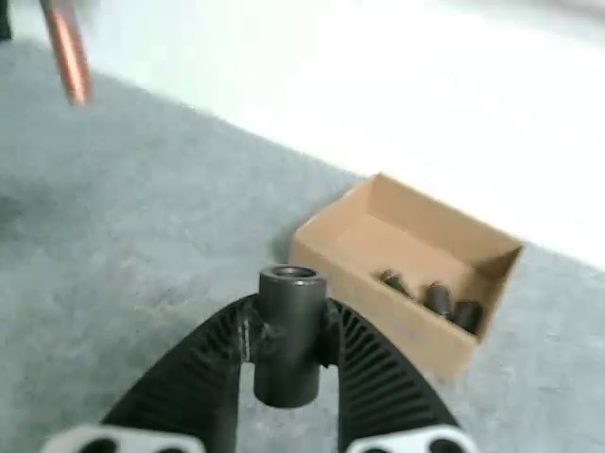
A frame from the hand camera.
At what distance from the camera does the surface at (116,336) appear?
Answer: 28.3 cm
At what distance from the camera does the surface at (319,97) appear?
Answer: 49.9 cm
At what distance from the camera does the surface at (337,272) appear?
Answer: 31.1 cm
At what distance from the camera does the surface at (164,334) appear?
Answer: 29.0 cm
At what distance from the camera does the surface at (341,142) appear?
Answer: 51.8 cm
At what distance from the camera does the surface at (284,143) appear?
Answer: 53.1 cm
